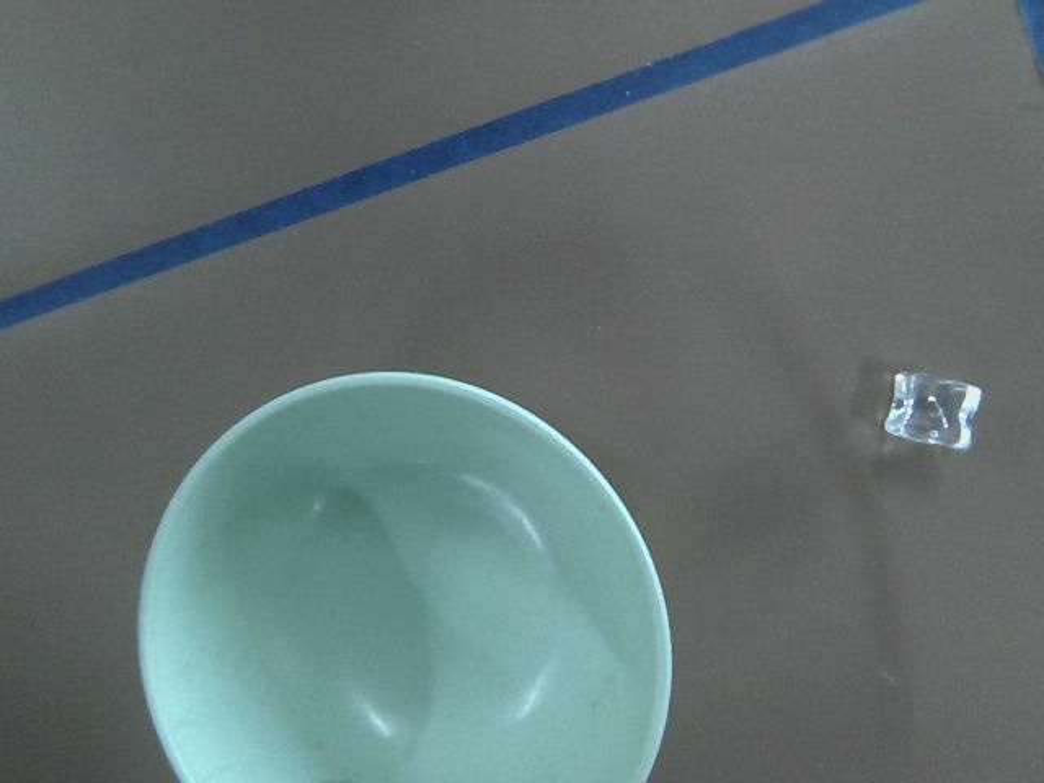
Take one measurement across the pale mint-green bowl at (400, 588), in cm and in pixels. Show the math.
Actual size ≈ 13.2 cm
Edge pixels: (145, 578), (656, 578)
Size in pixels = 656 - 145 = 511 px
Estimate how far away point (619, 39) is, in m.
0.229
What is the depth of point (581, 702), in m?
0.217
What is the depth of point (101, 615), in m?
0.260
